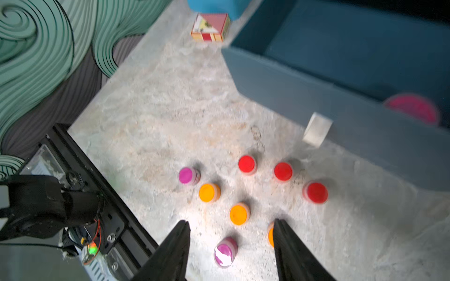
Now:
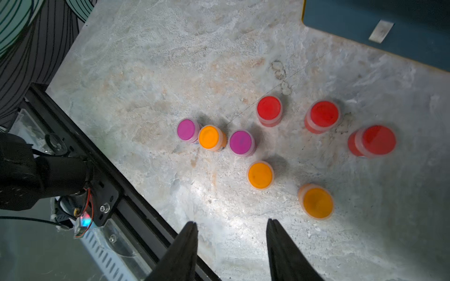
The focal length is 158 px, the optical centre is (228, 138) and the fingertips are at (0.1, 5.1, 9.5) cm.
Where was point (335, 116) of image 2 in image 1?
[290, 174]
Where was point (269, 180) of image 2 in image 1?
[245, 218]
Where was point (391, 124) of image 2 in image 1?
[330, 179]
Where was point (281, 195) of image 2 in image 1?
[255, 230]
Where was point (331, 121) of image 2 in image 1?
[289, 175]
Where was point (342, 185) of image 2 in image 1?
[299, 223]
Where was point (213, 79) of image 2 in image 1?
[208, 135]
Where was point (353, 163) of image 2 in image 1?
[306, 207]
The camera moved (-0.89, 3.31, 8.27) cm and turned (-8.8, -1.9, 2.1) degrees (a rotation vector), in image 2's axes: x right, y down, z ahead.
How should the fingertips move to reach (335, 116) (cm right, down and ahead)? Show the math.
In image 1: (290, 174)
Lens distortion: small
With the camera's turn undone = (290, 174) rotated by (8.8, 1.9, -2.1) degrees = (296, 147)
Shift in x = 296 - 335 = -39 px
Pixels from centre = 296 - 228 = 68 px
Depth = (focal length * move right - pixels from centre * move ahead) / shift = (158 * (-0.89) - 68 * 8.27) / (-39) = (-140.62 - 562.36) / (-39) = -702.98 / (-39) = 18.0 cm
Right of the camera ~ 12.3 cm
Down from the camera ~ -2.4 cm
Offset = (right, down, depth) - fingertips = (12.3, -2.4, 18.0) - (0.1, 5.1, 9.5) = (12.2, -7.5, 8.5) cm
If I closed now, would that point be between the fingertips? no
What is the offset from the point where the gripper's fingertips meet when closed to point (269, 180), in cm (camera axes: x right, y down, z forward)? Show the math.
In image 1: (245, 218)
Lens distortion: small
With the camera's turn undone = (245, 218) rotated by (8.8, 1.9, -2.1) degrees = (251, 189)
Shift in x = 251 - 269 = -18 px
Pixels from centre = 251 - 228 = 23 px
Depth = (focal length * move right - pixels from centre * move ahead) / shift = (158 * (-0.89) - 23 * 8.27) / (-18) = (-140.62 - 190.21) / (-18) = -330.83 / (-18) = 18.4 cm
Right of the camera ~ 4.8 cm
Down from the camera ~ 4.5 cm
Offset = (right, down, depth) - fingertips = (4.8, 4.5, 18.4) - (0.1, 5.1, 9.5) = (4.7, -0.6, 8.9) cm
If I closed now, would that point be between the fingertips? no
